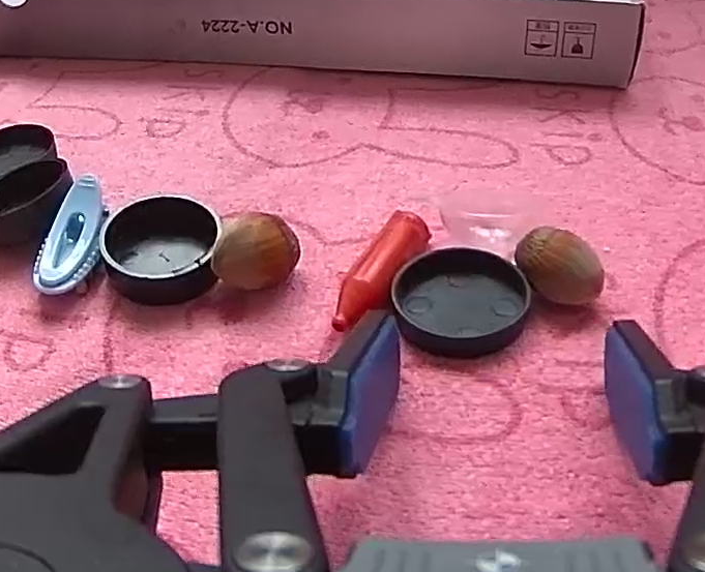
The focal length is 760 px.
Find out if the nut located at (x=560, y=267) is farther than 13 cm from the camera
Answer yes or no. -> yes
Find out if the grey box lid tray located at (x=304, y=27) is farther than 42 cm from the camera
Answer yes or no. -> no
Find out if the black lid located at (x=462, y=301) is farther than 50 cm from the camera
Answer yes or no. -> no
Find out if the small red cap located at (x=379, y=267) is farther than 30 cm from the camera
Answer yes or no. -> no
